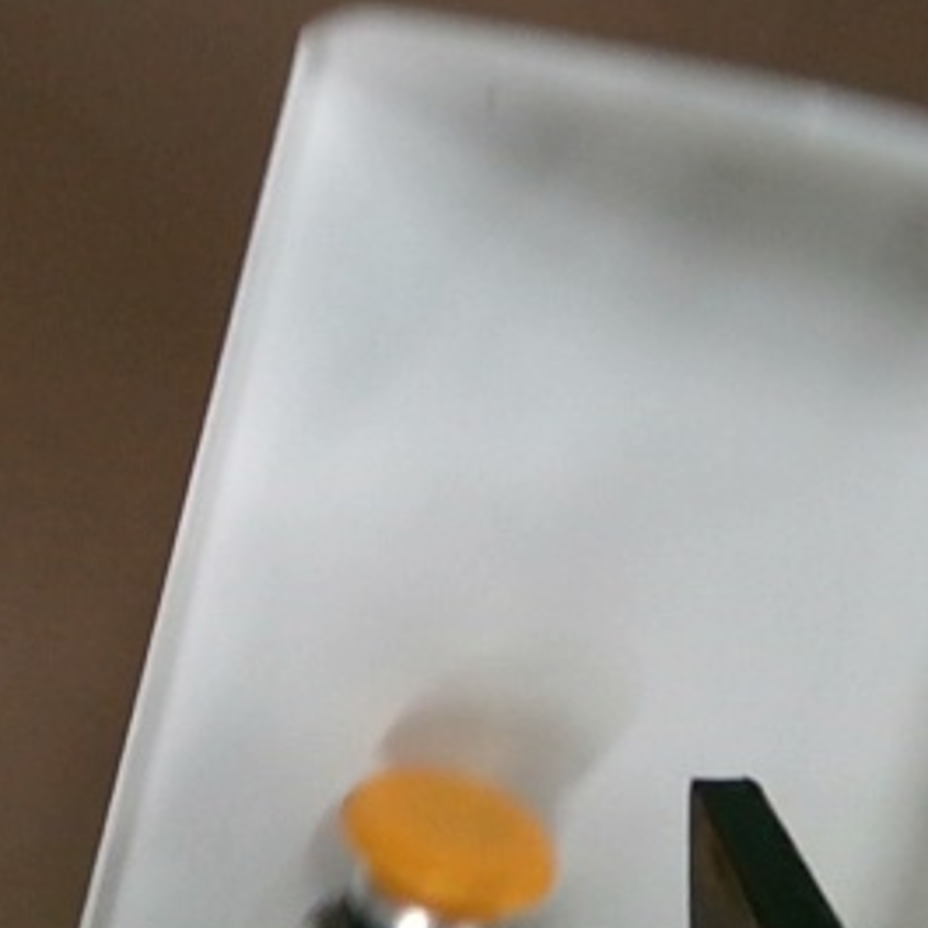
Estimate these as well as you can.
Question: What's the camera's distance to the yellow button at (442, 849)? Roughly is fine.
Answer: 24cm

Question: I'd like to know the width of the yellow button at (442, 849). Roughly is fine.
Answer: 4cm

